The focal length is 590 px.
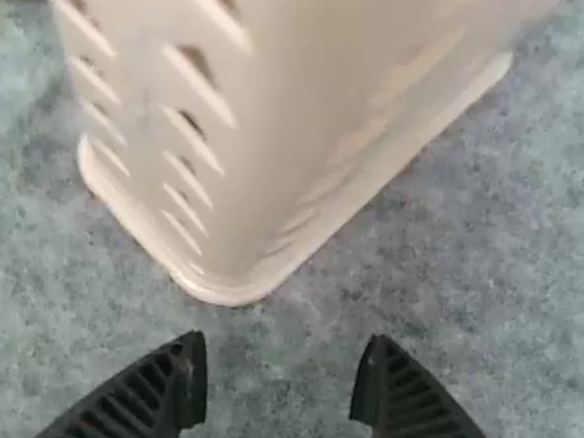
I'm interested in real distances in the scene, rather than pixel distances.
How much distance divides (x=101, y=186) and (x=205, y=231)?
0.168 feet

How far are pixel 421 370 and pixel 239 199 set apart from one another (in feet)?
0.166

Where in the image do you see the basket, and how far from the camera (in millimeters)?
(255, 110), 75 millimeters

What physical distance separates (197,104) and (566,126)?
0.162 m

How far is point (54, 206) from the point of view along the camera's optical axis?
6.39 inches

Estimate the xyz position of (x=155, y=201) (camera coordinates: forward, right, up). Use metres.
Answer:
(0.140, -0.032, 0.004)

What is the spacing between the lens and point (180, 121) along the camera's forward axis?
93 mm

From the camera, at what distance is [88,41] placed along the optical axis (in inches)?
3.74

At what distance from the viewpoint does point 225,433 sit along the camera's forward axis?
0.151 m

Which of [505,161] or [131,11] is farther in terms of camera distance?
[505,161]

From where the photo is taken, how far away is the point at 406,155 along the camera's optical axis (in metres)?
0.189

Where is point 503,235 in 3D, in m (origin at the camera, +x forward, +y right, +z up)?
(0.189, 0.064, -0.005)

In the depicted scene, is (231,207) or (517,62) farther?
(517,62)

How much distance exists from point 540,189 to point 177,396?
138mm

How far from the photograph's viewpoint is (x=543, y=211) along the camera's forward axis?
195 millimetres

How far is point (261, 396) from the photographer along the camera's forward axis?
0.513 feet

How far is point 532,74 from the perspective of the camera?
0.701 feet
